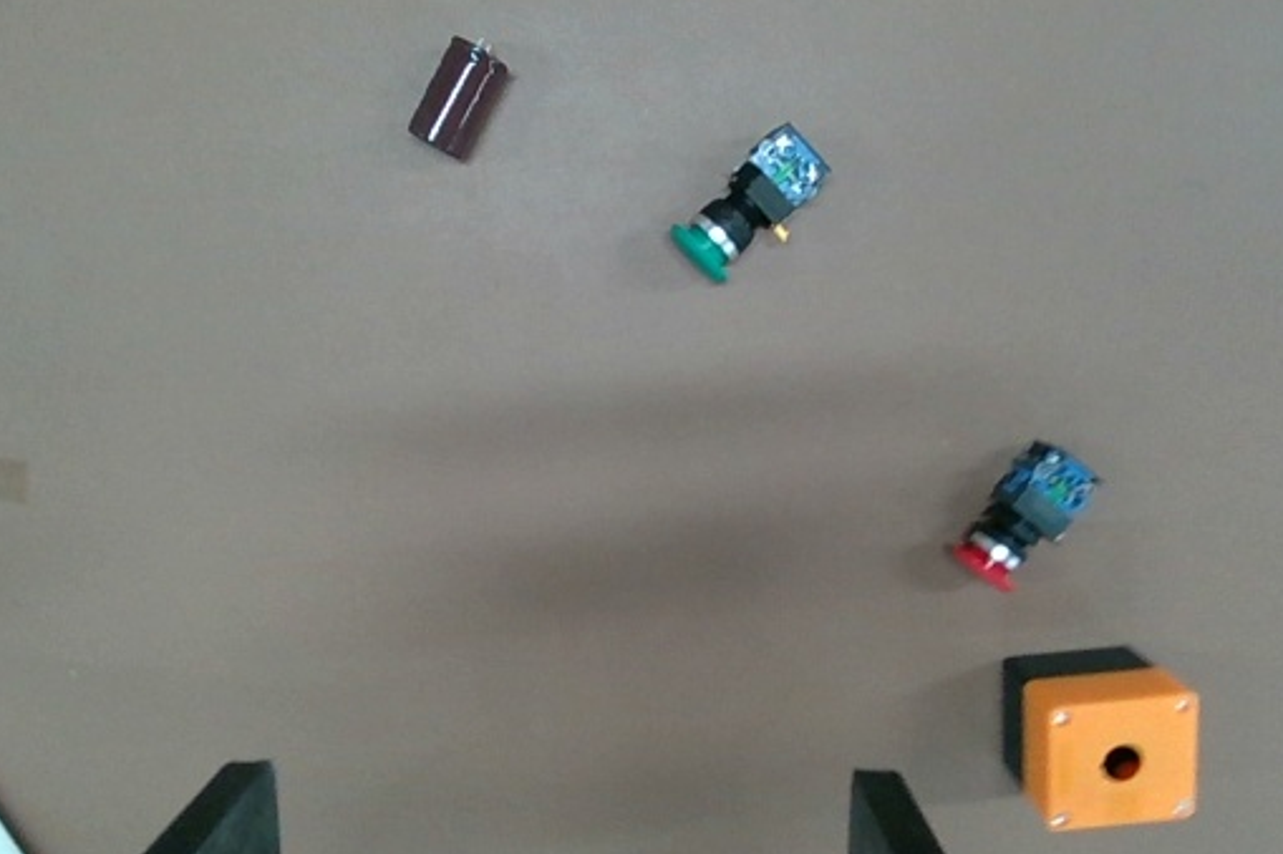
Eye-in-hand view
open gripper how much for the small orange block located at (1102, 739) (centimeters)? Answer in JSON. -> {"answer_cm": 9.6}
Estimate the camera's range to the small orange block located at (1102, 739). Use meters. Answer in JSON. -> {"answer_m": 0.498}
